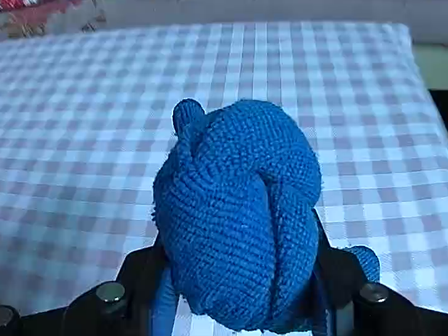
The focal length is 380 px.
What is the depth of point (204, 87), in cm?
39.3
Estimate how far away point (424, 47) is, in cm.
57.7
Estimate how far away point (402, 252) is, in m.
0.232
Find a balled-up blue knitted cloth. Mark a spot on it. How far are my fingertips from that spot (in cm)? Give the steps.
Where the fingertips would meet: at (240, 227), depth: about 12.9 cm
Balled-up blue knitted cloth: at (241, 210), depth: about 8.4 cm
Ahead = object depth - fingertip depth = 8.4 - 12.9 = -4.5 cm
Right of the fingertips: about 0.0 cm
Down from the fingertips: about -1.7 cm
Straight-line distance = sqrt(ahead^2 + right^2 + down^2) = sqrt((-4.5)^2 + 0.0^2 + (-1.7)^2) = 4.8 cm
